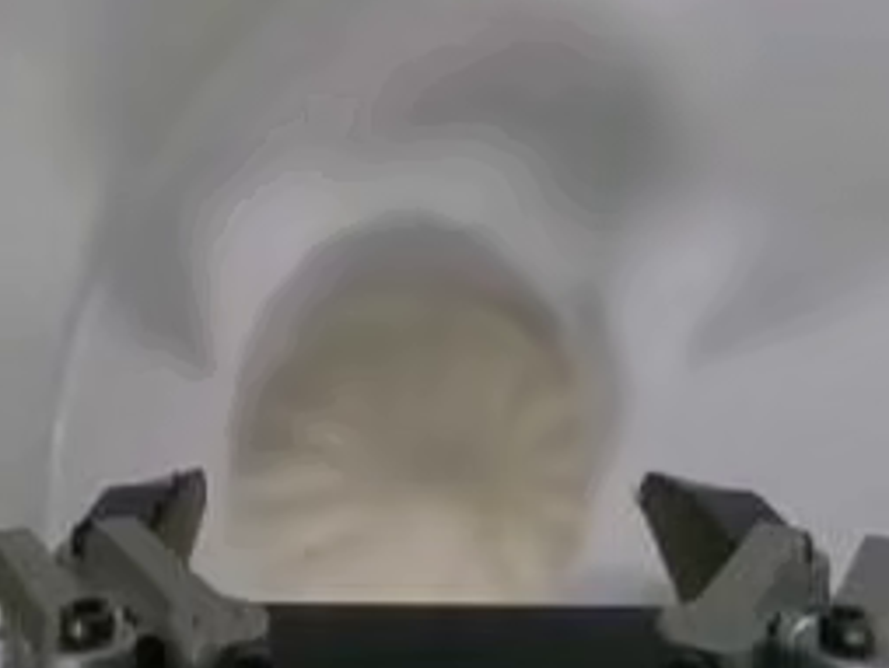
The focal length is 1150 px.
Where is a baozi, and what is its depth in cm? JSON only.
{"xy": [414, 445], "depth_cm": 22.6}
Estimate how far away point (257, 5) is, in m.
0.280
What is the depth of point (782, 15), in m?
0.269
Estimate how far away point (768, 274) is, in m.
0.273
